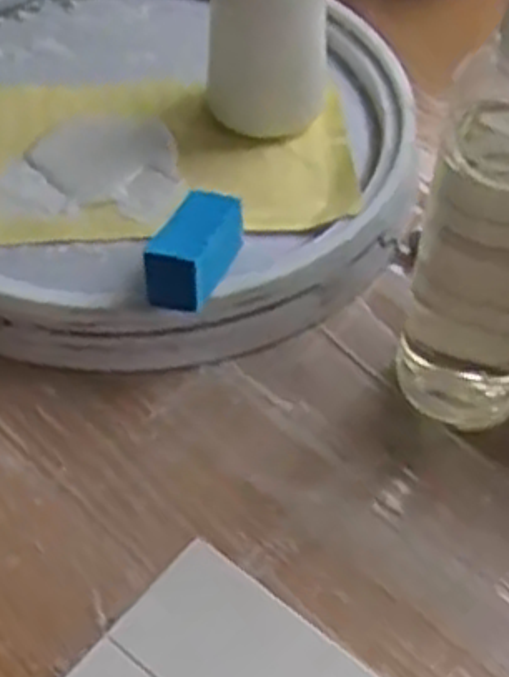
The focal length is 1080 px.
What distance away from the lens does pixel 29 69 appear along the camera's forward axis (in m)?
0.627

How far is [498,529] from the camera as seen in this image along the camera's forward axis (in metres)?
0.450

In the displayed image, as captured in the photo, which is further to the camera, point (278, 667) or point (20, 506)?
point (20, 506)

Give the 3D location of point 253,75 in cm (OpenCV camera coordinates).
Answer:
(0.0, -13.0, 54.9)

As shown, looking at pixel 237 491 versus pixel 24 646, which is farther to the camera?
pixel 237 491

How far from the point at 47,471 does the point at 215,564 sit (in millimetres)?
103

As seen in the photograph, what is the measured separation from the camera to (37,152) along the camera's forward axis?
55.0cm

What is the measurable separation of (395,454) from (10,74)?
1.051ft

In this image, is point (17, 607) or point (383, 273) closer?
point (17, 607)

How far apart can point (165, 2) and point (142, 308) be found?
287 millimetres

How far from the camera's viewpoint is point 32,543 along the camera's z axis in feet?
1.425

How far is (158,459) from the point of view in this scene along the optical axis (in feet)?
1.510

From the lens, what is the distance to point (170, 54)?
68.2 cm

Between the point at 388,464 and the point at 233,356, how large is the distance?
89 millimetres

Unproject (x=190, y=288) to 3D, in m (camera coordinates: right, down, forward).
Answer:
(-0.027, -0.021, 0.456)

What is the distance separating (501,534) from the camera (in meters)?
0.449

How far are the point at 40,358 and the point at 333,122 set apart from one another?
20.1 centimetres

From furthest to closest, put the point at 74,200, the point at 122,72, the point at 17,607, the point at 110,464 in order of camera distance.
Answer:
the point at 122,72 → the point at 74,200 → the point at 110,464 → the point at 17,607

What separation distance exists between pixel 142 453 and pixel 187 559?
0.082 meters

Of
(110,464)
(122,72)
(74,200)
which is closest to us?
(110,464)

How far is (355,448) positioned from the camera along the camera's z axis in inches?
18.50

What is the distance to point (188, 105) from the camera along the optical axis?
0.574 meters

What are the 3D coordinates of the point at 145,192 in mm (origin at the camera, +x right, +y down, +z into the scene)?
(-54, -72, 541)
